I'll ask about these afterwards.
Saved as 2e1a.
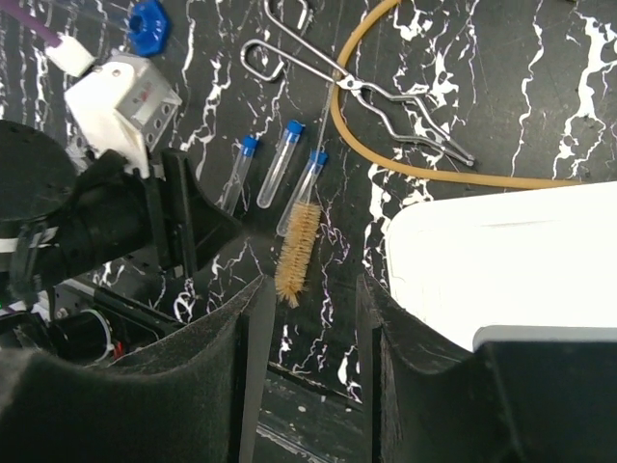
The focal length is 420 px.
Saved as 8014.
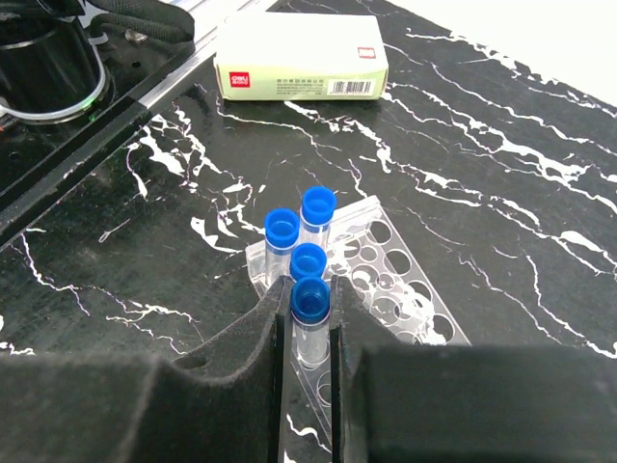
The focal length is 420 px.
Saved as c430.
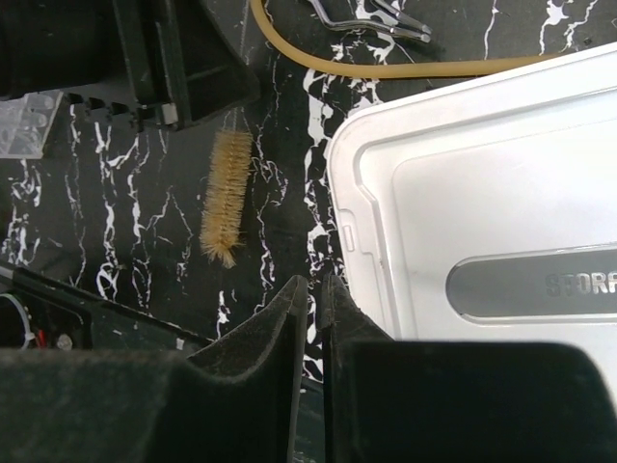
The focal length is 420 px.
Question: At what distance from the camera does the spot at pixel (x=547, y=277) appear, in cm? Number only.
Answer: 20.1

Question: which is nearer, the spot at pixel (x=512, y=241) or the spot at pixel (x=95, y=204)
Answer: spot at pixel (x=512, y=241)

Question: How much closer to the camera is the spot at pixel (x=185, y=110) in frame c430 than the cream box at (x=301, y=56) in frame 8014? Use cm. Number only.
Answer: 6.7

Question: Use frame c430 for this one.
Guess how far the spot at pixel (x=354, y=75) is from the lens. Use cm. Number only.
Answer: 25.0

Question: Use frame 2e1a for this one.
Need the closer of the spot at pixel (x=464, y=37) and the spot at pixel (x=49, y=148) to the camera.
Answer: spot at pixel (x=49, y=148)

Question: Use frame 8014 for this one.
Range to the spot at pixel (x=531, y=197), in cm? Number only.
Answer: 27.5

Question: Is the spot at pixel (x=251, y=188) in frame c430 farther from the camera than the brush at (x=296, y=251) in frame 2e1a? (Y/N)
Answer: N

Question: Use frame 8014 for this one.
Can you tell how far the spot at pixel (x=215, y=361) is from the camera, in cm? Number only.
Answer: 7.3

